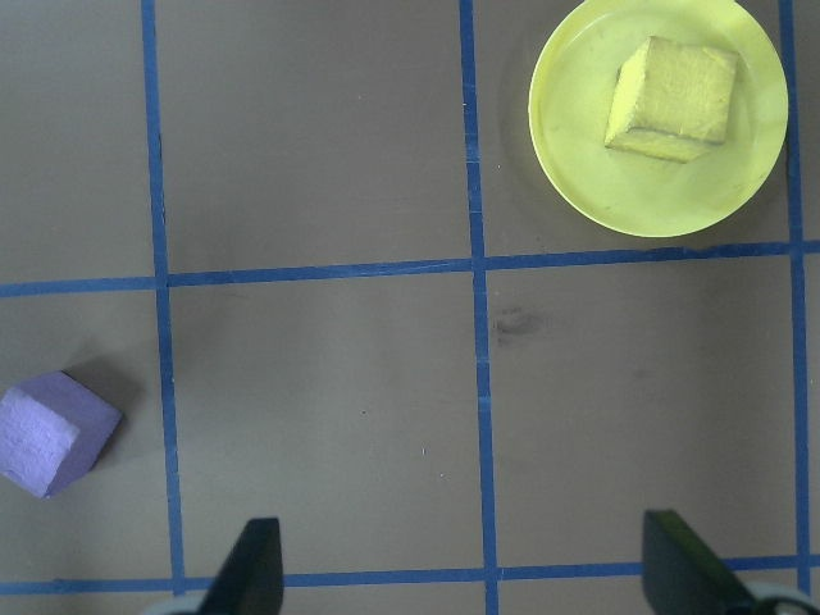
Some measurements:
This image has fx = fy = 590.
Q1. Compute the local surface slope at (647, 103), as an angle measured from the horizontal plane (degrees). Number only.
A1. 1

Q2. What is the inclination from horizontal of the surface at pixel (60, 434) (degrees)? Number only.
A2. 3

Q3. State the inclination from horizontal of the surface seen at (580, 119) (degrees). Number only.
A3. 2

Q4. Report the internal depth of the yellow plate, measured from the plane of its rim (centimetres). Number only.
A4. 1.3

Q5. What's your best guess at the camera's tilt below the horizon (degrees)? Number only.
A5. 86

